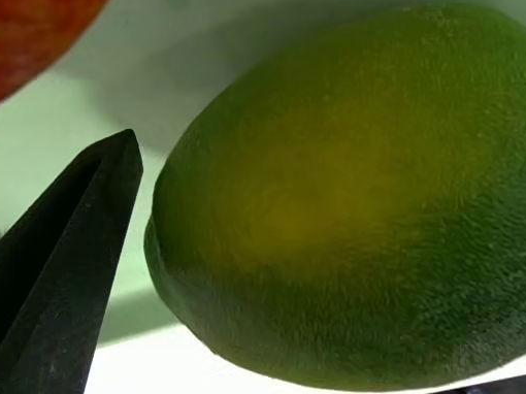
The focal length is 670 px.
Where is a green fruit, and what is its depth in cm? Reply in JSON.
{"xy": [391, 199], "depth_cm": 8.7}
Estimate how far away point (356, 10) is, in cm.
12.3
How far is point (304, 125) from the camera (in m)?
0.093
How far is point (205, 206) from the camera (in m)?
0.097
